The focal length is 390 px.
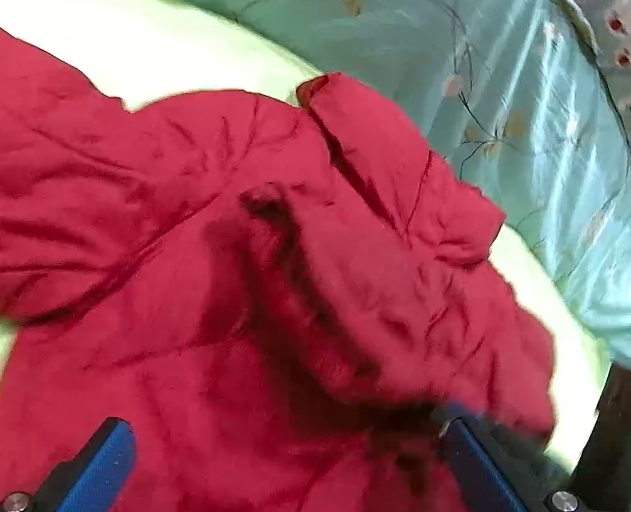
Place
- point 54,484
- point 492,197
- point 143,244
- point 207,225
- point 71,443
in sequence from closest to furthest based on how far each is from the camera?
point 54,484 → point 71,443 → point 143,244 → point 207,225 → point 492,197

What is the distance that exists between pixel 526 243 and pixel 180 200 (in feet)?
1.818

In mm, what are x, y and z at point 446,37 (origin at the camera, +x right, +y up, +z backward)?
(136, 228, -337)

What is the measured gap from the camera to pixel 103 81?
226 millimetres

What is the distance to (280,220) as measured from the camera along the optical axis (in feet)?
0.589

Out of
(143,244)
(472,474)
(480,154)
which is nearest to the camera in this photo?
(472,474)

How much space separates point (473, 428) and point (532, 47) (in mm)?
425

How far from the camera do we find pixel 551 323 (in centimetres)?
56.4

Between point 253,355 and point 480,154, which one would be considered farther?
point 480,154

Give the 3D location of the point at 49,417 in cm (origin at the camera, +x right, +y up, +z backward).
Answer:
(-10.3, -5.9, -11.3)

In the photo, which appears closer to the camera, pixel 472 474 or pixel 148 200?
pixel 472 474

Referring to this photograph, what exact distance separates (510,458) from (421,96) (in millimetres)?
398

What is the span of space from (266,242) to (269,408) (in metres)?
0.078

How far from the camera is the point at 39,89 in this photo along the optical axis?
0.140 meters

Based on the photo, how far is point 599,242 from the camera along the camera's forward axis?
0.578 meters

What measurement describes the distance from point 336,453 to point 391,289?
0.090 metres

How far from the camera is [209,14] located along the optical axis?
31.6cm

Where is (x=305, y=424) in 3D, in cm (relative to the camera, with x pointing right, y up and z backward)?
(-0.4, -8.3, -17.8)

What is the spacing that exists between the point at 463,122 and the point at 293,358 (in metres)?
0.364

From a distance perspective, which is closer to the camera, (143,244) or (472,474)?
(472,474)

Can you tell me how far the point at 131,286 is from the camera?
16.2 cm

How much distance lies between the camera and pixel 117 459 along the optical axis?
0.085m

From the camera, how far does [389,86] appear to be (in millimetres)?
388
